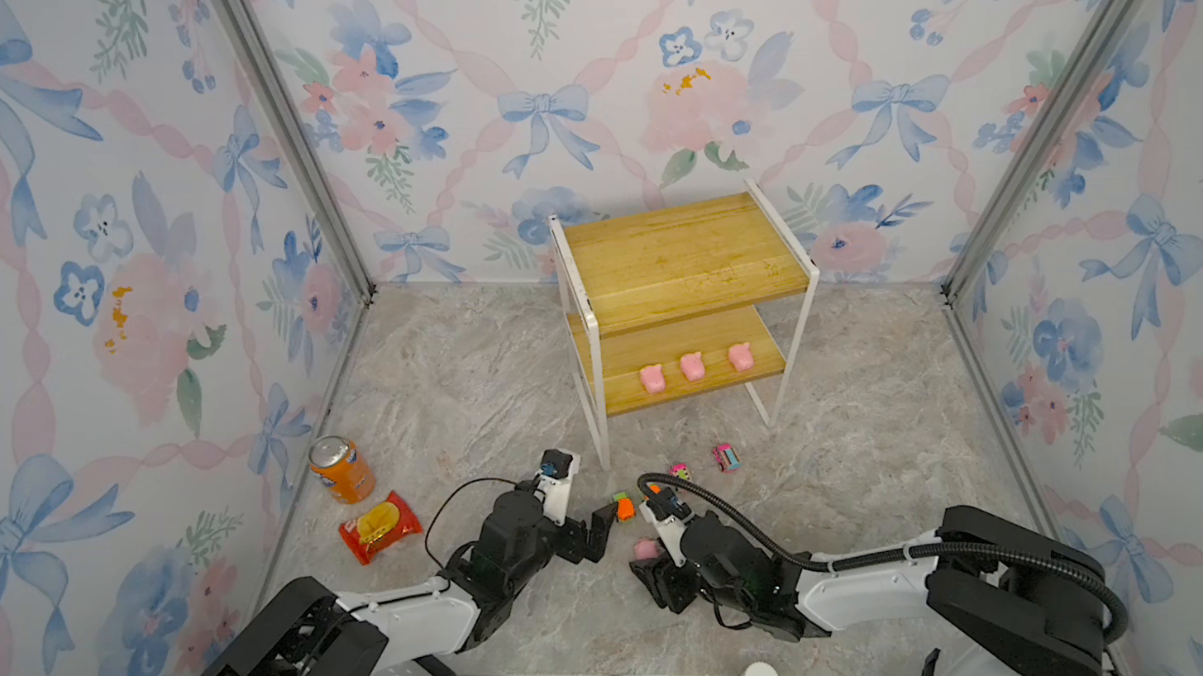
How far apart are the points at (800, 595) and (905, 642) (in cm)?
30.9
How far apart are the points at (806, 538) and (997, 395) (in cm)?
50.3
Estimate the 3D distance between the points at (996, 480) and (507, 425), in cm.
78.6
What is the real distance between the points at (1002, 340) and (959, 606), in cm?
80.8
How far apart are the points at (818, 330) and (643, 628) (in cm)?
62.8
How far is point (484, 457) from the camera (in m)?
0.993
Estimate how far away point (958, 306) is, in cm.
126.0
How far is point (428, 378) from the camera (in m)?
1.091
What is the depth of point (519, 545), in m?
0.685
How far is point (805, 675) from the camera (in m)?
0.797
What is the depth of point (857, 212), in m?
1.125
